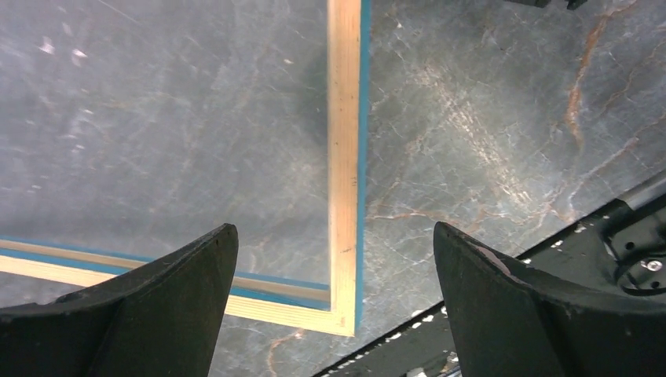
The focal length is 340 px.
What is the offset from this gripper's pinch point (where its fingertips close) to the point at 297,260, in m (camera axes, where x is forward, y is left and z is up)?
(0.137, 0.033, -0.041)

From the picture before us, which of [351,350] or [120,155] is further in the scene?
[351,350]

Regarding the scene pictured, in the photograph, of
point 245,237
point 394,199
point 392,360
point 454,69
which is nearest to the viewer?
point 454,69

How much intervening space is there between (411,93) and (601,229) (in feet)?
0.583

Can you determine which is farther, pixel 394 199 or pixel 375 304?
pixel 375 304

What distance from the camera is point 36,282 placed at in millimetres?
319

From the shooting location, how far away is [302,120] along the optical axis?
25.1cm

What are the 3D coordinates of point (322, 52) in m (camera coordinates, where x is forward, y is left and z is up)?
(0.235, 0.011, 0.096)

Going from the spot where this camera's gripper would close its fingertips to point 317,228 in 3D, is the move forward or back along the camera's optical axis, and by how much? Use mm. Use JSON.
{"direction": "forward", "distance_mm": 127}

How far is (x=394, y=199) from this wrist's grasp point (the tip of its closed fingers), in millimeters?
123

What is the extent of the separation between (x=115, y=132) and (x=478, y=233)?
0.977 ft

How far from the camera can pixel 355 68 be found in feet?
0.765

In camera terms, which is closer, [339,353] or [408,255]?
[408,255]

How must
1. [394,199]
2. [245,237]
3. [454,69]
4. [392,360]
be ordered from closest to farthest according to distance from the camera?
[454,69] < [394,199] < [245,237] < [392,360]

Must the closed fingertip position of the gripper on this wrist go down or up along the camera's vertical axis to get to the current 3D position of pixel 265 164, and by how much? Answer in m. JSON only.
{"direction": "up", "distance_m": 0.038}

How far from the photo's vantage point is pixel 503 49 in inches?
8.84

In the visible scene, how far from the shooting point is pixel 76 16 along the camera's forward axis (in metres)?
0.243

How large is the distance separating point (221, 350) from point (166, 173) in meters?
0.177

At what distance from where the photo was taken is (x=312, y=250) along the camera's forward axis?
28.3cm

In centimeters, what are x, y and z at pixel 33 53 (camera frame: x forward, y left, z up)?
(25.4, 23.0, 10.3)

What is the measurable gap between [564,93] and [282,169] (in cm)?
20.6

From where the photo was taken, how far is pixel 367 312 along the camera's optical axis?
0.295 meters

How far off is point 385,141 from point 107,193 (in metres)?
0.235

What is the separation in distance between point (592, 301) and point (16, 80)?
37.4 centimetres

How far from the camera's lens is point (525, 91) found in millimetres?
231

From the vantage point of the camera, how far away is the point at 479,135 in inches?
9.55

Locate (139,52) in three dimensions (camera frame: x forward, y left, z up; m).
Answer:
(0.247, 0.146, 0.101)
